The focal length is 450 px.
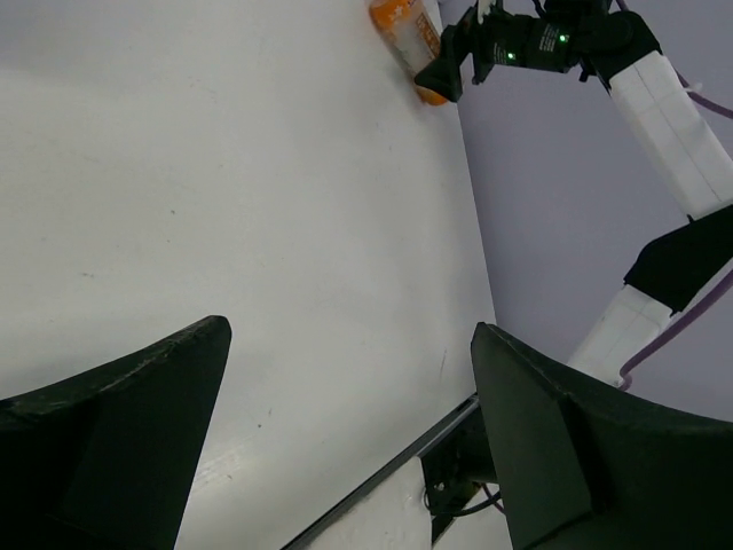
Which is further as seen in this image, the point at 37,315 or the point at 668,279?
the point at 668,279

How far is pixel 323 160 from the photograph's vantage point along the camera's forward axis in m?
0.485

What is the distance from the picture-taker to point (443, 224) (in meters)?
0.704

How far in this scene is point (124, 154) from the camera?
12.15 inches

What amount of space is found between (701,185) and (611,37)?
180mm

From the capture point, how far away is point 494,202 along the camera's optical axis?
0.843 m

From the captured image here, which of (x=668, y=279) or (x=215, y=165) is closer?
(x=215, y=165)

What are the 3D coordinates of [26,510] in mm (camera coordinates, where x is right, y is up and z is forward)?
(-50, -34, 65)

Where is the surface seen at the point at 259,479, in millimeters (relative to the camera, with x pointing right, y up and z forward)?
(-86, -160, 358)

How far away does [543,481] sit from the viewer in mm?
89

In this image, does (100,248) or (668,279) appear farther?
(668,279)

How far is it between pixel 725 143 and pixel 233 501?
786 millimetres

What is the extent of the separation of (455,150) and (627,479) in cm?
78.0

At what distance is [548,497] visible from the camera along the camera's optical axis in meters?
0.086

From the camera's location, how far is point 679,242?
1.437ft

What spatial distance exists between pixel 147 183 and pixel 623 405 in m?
0.326

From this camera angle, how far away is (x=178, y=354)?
11.2 cm
